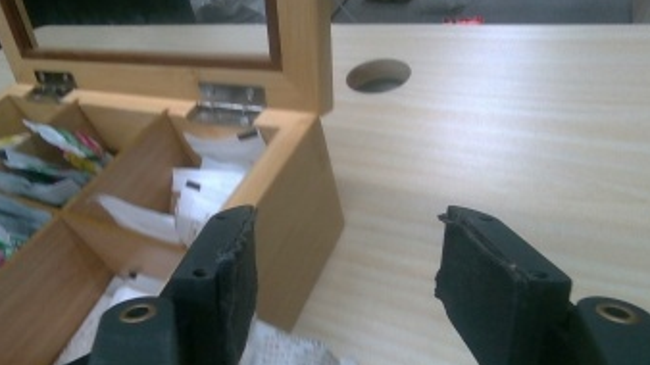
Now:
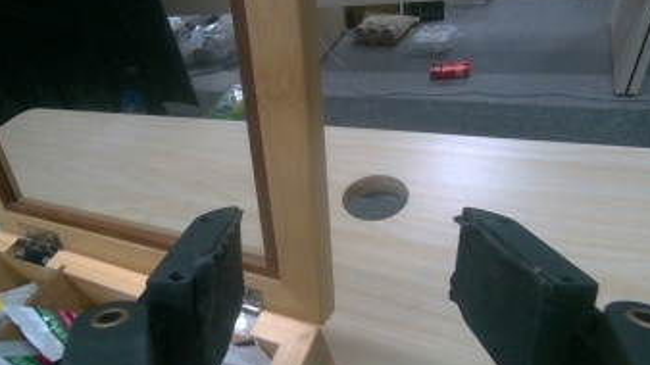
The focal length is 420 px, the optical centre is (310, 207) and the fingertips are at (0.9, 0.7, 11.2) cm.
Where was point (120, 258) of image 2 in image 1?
[132, 85]
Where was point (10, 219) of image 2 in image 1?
[27, 68]
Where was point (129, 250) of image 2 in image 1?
[141, 74]
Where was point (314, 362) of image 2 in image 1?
[311, 150]
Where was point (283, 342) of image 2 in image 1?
[282, 127]
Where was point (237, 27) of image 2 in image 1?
out of view
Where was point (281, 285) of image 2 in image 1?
[284, 78]
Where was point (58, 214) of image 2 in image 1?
[73, 52]
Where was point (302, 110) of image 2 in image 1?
out of view
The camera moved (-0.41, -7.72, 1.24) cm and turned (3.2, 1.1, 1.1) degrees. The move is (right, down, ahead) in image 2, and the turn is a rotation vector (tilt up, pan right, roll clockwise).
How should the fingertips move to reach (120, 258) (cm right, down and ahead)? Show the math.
In image 1: (132, 85)
Lens distortion: small
Without the rotation = (132, 85) rotated by (-3.2, -1.1, -1.1) degrees = (123, 113)
Parallax in y = 113 − 258 = -145 px
Pixels from centre = 113 − 207 = -94 px
Depth = (focal length × move down − pixels from centre × move ahead) / parallax = (420 × (-7.72) − (-94) × 1.24) / (-145) = (-3242.4 − (-116.56)) / (-145) = -3125.84 / (-145) = 21.6 cm
Right of the camera = (x − centre x) × depth / focal length = (120 − 310) × 21.6 / 420 = -9.8 cm
Down from the camera = (y − centre y) × depth / focal length = (258 − 207) × 21.6 / 420 = 2.6 cm
From the fingertips = (right, down, depth) − fingertips = (-9.8, 2.6, 21.6) − (0.9, 0.7, 11.2) = (-10.7, 1.9, 10.4) cm
Would closing now pinch that exact spot? no
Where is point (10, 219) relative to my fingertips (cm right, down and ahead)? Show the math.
In image 1: (27, 68)
Lens distortion: small
Without the rotation = (27, 68) rotated by (-3.2, -1.1, -1.1) degrees = (18, 97)
Parallax in y = 97 − 219 = -122 px
Pixels from centre = 97 − 207 = -110 px
Depth = (focal length × move down − pixels from centre × move ahead) / parallax = (420 × (-7.72) − (-110) × 1.24) / (-122) = (-3242.4 − (-136.4)) / (-122) = -3106 / (-122) = 25.5 cm
Right of the camera ≈ -18.5 cm
Down from the camera ≈ 0.8 cm
From the fingertips = (right, down, depth) − fingertips = (-18.5, 0.8, 25.5) − (0.9, 0.7, 11.2) = (-19.4, 0.1, 14.3) cm
Would closing now pinch that exact spot? no
